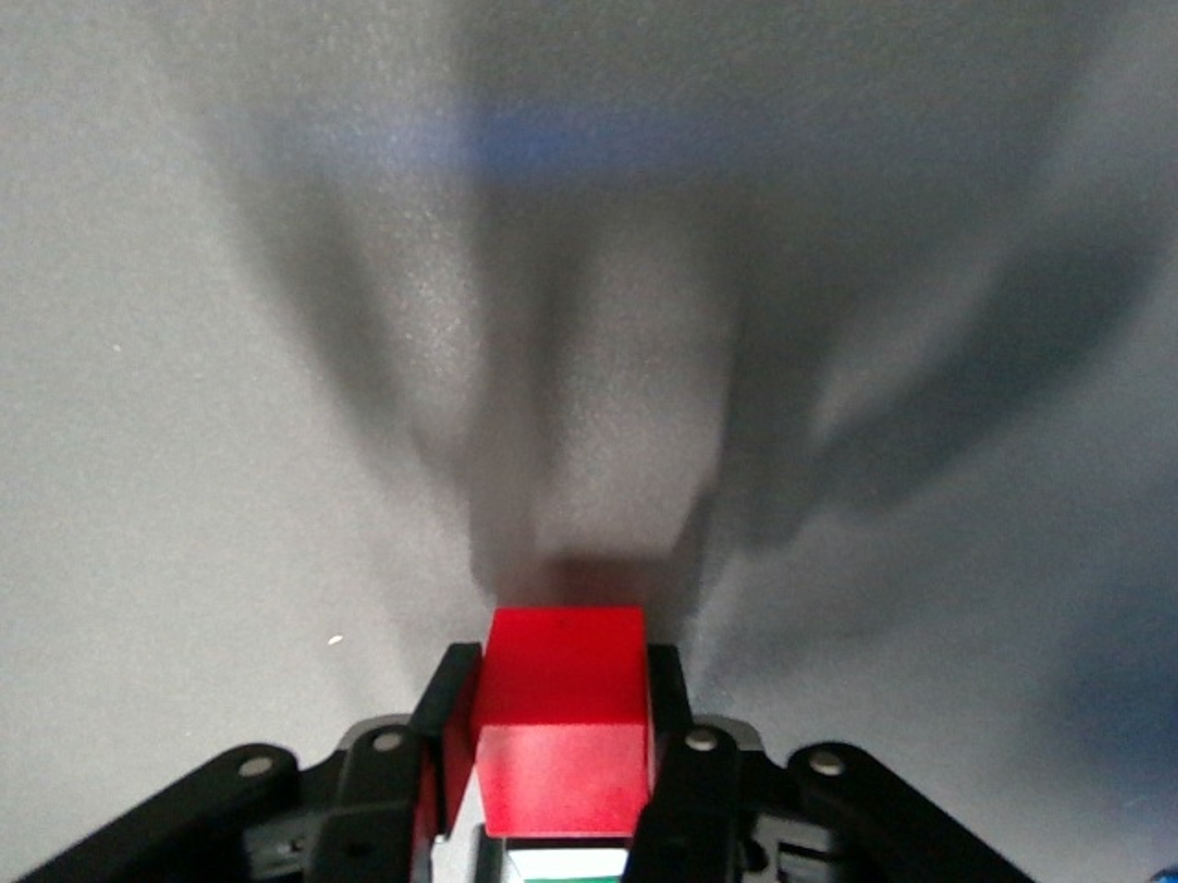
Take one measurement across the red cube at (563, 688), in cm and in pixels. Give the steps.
True span ≈ 4.8 cm
Edge pixels: (563, 607), (563, 839)
Apparent span = 839 − 607 = 232 px
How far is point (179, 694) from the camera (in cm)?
19.9
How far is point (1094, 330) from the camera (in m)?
0.12
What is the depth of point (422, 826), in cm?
10.6
